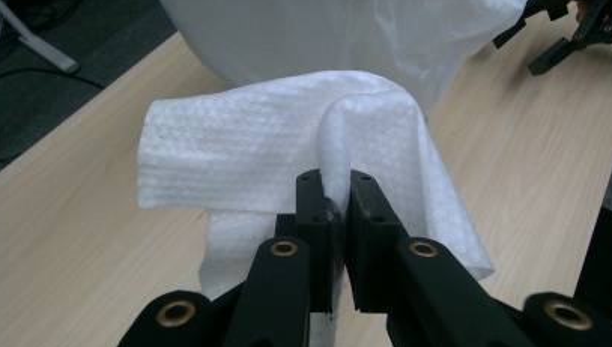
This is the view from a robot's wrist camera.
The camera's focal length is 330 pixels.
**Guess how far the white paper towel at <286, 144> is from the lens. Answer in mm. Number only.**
134

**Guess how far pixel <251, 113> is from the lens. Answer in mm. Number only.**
127

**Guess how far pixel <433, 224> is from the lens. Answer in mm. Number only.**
104

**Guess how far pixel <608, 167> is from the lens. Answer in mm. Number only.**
355

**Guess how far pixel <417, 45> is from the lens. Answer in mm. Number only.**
187

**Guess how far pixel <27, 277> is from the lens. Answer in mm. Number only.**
336

